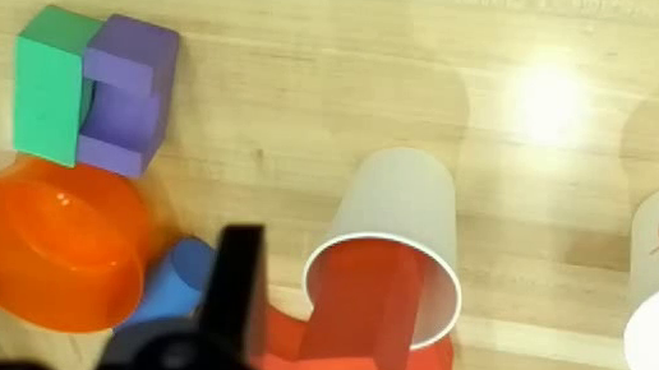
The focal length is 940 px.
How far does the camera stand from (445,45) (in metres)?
0.474

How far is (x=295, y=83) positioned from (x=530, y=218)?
15.3 centimetres

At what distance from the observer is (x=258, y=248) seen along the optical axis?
14.3cm

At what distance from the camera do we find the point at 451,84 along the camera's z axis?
0.486m

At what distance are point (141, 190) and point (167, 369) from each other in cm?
47.2

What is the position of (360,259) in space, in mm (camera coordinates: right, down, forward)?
(15, 35, 447)

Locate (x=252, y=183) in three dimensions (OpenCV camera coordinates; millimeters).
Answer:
(-45, -1, 553)

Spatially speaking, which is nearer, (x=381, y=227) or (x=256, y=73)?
(x=381, y=227)

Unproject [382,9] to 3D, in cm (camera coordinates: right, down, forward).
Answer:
(2.7, -8.9, 46.9)

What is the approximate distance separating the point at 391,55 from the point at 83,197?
190 mm

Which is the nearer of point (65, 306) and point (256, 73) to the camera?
point (256, 73)

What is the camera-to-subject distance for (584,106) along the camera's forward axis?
47.7 centimetres

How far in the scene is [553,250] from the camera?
53.7 cm

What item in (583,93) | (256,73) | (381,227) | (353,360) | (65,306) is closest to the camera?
(353,360)

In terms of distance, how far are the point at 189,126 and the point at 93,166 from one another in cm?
6.4

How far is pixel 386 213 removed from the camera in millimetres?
458

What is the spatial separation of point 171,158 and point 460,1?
19.9 cm

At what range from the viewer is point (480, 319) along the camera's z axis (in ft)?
1.902

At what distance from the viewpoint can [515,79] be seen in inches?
18.75

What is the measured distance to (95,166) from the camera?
55.3cm

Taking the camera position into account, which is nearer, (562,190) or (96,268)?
(562,190)

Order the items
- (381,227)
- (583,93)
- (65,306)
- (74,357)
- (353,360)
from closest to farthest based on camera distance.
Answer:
(353,360)
(381,227)
(583,93)
(65,306)
(74,357)

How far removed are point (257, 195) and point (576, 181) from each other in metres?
0.185
